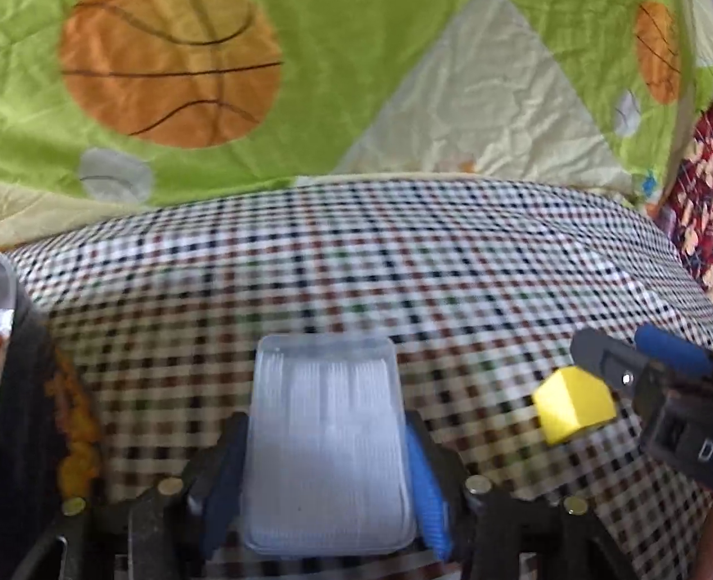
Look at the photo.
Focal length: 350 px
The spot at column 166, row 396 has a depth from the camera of 5 inches.
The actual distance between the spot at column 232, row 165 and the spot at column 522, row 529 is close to 11 inches.
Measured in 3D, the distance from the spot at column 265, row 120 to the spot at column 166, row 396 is 8 inches.
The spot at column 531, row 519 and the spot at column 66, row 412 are 6 inches apart.
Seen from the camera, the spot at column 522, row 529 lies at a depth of 2 inches.
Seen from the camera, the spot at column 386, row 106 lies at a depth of 10 inches.
